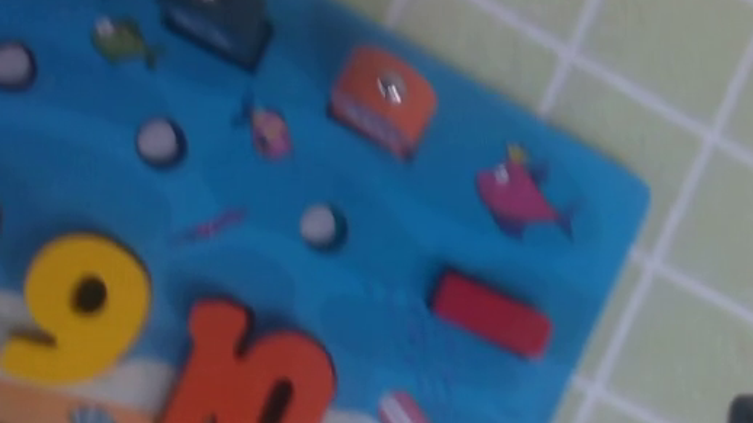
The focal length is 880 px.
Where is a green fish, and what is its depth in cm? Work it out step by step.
Location: (118, 37)
Endpoints: (125, 60), (130, 20)
Size in the image = √((130 - 125)² + (60 - 20)²) = 40 px
True size ≈ 1.0 cm
Depth = focal length · true size / size in the image = 880 · 1.0 / 40 = 22.0 cm
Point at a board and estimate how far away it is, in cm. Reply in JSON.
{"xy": [301, 304], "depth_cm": 23.3}
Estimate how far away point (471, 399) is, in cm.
24.3
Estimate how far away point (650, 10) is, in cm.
25.1
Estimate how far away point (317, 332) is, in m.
0.23
